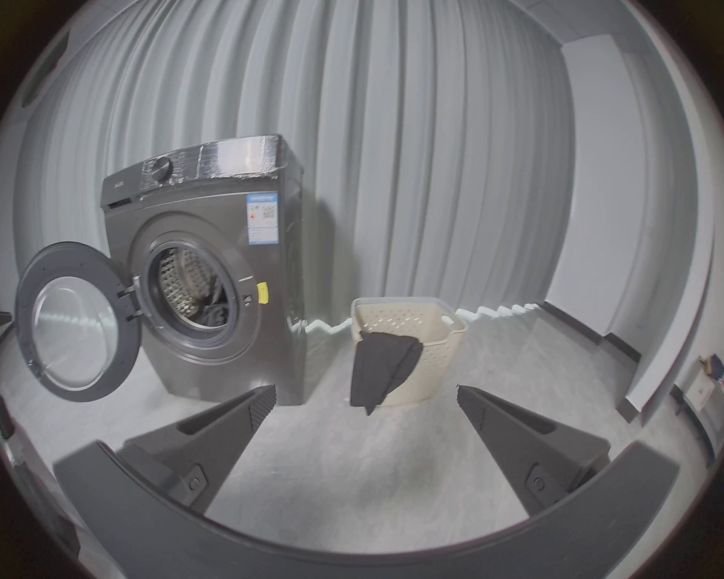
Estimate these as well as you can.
[INFO] the spot at pixel 232,377 depth (from camera): 55 cm
[INFO] the spot at pixel 387,173 camera depth: 88 cm
[INFO] the spot at pixel 185,244 camera range: 37 cm
[INFO] the spot at pixel 253,299 camera range: 47 cm
